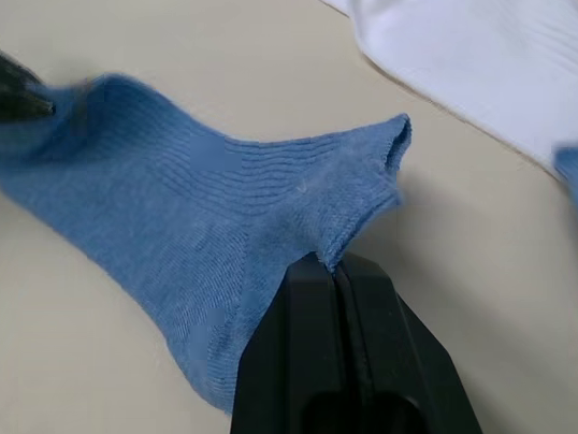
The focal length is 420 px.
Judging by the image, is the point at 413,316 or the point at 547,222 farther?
the point at 547,222

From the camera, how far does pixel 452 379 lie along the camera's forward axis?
2.38 inches

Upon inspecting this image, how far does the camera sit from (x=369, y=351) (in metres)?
0.061

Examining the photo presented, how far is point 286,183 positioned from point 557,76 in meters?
0.116

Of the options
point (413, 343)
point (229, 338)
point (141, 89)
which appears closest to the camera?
point (413, 343)

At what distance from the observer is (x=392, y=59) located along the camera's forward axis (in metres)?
0.192

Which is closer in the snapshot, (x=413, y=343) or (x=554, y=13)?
(x=413, y=343)

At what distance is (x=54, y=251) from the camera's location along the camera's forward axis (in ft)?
0.621

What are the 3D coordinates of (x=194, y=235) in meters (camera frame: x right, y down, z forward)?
(-0.033, 0.007, 0.147)

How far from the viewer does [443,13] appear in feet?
0.628

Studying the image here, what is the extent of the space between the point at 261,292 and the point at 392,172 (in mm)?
48

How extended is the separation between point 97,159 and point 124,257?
0.055 m

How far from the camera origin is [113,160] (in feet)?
0.597

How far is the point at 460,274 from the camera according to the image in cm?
13.0

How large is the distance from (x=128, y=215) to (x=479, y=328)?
130mm

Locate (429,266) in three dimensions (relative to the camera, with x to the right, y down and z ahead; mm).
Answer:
(44, 16, 133)

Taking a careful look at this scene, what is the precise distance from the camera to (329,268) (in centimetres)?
8.1

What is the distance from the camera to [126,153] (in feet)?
0.598

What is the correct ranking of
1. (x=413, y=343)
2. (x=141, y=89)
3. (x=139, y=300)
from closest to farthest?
(x=413, y=343), (x=139, y=300), (x=141, y=89)

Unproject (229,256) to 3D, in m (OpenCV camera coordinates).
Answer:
(-0.019, 0.013, 0.134)

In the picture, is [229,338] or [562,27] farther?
[562,27]

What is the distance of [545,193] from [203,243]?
116mm

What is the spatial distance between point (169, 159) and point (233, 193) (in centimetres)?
4.2
